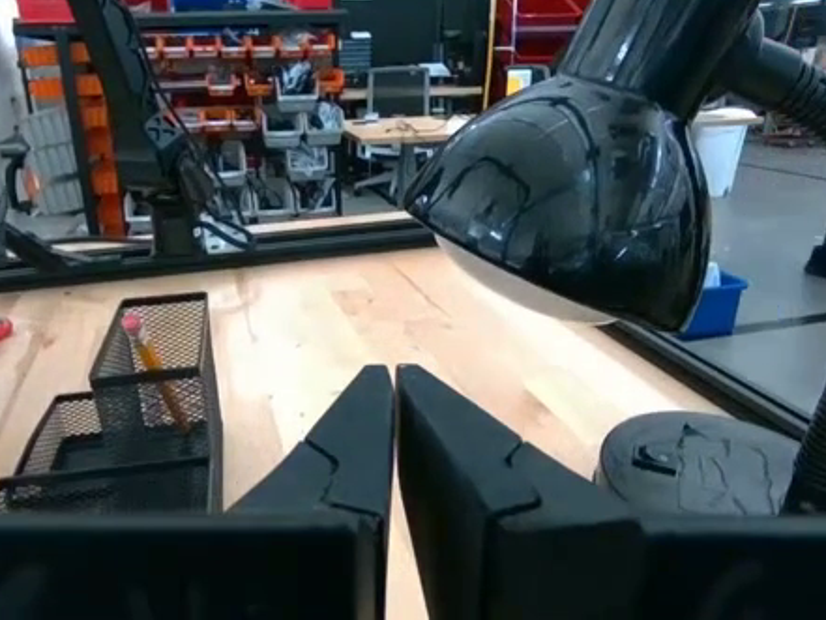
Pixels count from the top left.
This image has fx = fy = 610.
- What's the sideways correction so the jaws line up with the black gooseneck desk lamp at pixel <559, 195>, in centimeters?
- Estimate: 7.4 centimeters to the right.
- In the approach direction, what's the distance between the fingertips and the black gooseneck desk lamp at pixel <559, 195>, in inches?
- Estimated 4.9 inches.
